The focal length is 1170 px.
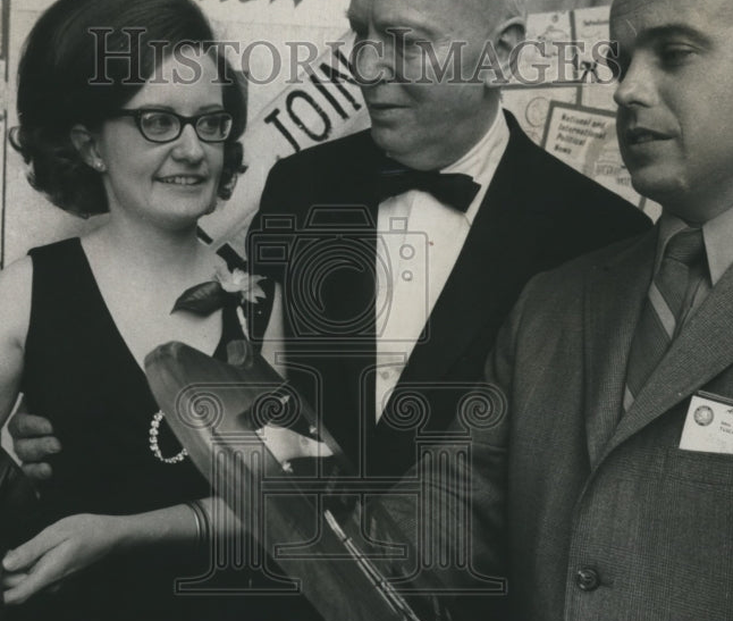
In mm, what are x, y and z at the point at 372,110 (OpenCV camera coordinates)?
(14, -451, 2645)

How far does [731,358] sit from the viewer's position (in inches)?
90.0

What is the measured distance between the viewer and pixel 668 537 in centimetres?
229

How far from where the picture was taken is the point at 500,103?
264 centimetres

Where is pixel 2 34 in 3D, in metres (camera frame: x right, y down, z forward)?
(-0.83, -0.63, 2.65)

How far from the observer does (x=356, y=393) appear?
262 cm

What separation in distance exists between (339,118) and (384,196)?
0.21 m

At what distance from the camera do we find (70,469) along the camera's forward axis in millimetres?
2621

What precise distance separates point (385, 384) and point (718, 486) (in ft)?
2.43

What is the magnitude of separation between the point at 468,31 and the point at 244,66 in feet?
1.66

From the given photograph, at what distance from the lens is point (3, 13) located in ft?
8.68

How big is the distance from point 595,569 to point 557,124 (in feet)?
3.26

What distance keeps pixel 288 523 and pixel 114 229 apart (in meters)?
0.78

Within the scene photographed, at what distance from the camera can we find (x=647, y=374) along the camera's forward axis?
2.39 m

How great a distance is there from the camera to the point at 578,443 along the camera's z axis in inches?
94.8

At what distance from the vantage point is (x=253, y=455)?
101 inches

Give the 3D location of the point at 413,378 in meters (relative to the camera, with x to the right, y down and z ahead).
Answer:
(0.11, 0.15, 2.61)

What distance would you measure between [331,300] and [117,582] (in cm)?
80
